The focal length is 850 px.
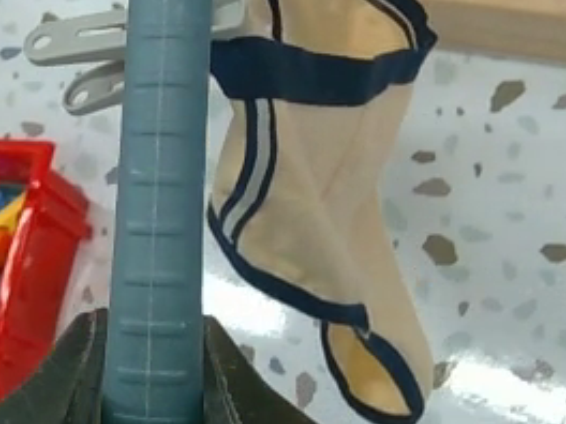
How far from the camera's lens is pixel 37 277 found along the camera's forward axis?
491mm

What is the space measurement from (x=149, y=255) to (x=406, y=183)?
424 mm

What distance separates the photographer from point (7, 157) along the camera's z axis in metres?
0.504

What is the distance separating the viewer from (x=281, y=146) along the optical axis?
0.722 feet

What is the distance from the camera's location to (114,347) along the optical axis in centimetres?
10.4

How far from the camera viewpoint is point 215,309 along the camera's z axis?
51.5 centimetres

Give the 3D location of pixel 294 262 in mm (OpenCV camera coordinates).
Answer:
(3, 15, 246)

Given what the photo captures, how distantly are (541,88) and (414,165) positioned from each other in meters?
0.084

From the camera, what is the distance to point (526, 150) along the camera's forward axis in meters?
0.507

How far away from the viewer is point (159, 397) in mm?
103

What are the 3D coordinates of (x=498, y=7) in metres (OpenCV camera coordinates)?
(0.117, -0.112, 0.486)

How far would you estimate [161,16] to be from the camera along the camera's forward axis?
0.106 metres

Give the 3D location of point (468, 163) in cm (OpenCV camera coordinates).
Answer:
(10.6, -2.8, 51.2)

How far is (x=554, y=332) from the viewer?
1.541 feet

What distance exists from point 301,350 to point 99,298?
136 mm
